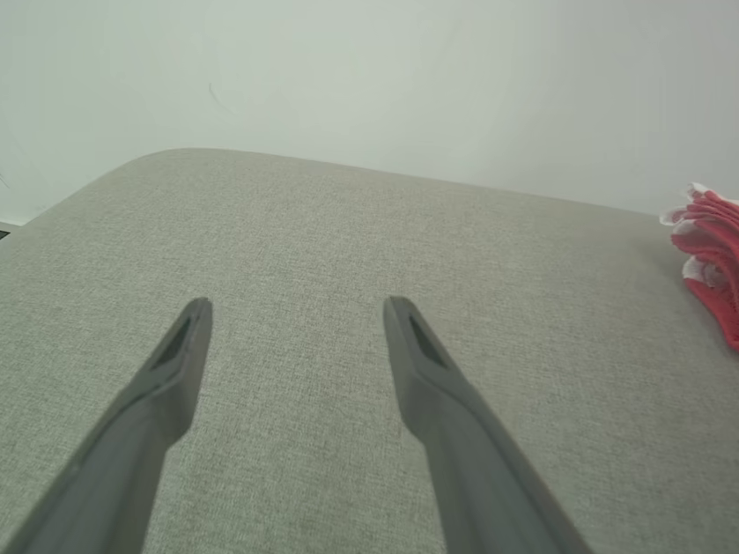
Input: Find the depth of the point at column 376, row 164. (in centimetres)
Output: 65.6 cm.
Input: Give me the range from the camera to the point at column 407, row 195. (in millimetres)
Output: 422 mm.
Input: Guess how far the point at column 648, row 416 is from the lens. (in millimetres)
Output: 236 mm.
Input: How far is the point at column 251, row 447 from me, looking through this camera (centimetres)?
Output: 19.0 cm.
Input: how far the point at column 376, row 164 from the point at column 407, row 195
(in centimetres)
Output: 25.3 cm.
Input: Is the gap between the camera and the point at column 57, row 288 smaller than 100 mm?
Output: No.
